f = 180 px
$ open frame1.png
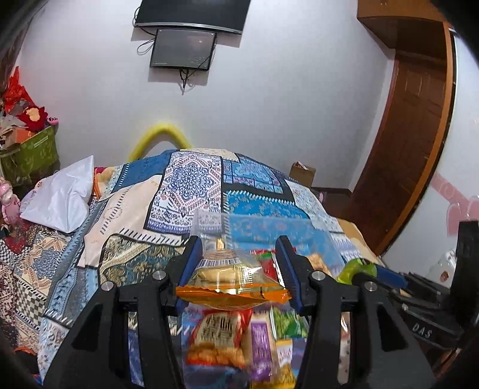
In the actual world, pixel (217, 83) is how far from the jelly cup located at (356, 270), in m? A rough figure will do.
1.3 meters
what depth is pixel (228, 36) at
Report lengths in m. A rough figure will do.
0.9 meters
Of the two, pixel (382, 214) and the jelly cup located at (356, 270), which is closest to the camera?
the jelly cup located at (356, 270)
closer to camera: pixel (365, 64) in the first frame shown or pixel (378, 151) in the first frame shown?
pixel (365, 64) in the first frame shown
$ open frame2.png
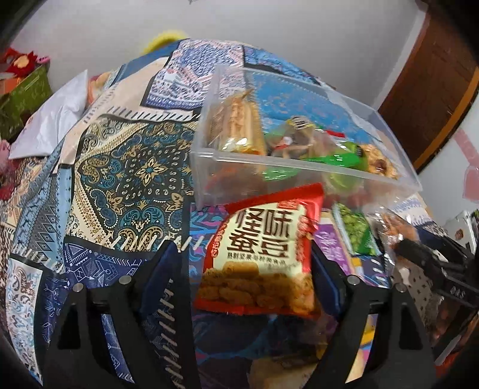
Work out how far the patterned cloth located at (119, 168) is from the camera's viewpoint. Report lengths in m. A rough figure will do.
0.2 meters
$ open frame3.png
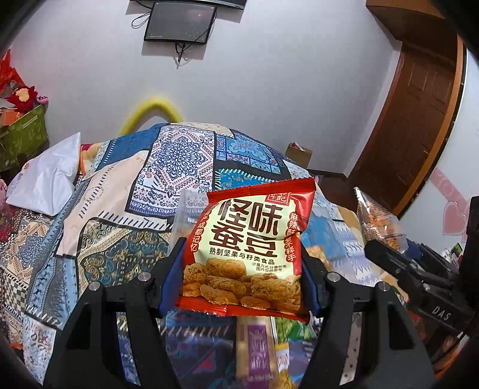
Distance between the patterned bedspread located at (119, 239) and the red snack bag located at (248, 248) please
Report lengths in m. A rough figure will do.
0.3 meters
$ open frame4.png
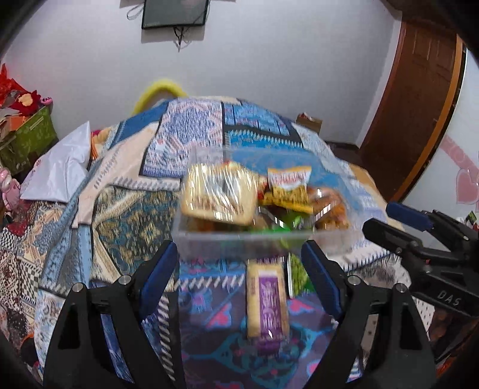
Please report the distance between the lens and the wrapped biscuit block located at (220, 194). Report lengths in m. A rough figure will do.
0.2 meters
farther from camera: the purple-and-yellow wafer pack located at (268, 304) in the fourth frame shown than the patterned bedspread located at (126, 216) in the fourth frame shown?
no
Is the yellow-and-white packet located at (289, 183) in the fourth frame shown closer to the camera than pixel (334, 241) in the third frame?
yes
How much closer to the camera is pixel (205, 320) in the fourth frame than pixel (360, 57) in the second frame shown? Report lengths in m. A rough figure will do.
0.9 meters
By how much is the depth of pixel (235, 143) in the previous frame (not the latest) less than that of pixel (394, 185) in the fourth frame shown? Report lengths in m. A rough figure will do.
0.9 meters
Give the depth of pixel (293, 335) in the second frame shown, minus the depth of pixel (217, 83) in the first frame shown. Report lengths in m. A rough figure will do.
-1.0 meters
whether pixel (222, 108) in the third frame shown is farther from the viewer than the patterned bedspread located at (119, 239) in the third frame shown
yes
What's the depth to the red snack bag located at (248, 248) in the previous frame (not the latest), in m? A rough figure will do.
0.1 meters
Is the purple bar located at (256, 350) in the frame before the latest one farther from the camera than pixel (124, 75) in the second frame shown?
no
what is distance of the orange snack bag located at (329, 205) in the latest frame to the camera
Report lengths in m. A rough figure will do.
0.2 meters
